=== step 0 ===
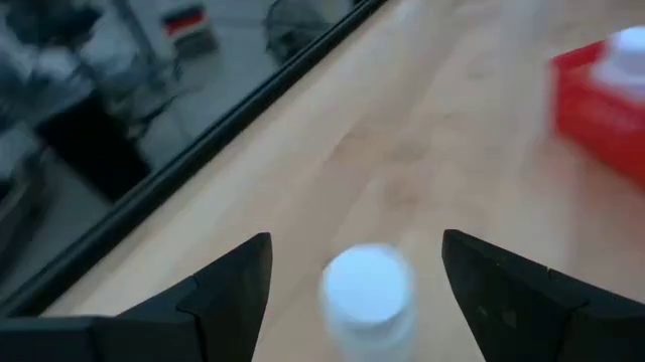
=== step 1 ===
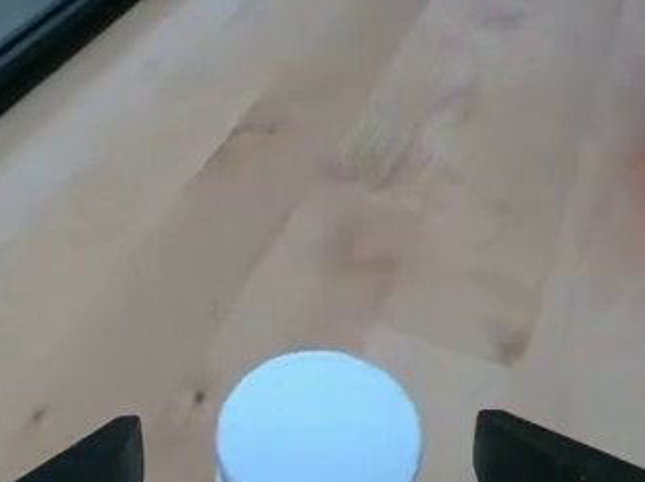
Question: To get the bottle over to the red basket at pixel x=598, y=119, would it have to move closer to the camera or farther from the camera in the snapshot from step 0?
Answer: farther

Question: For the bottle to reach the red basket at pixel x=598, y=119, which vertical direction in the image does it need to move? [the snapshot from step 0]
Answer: up

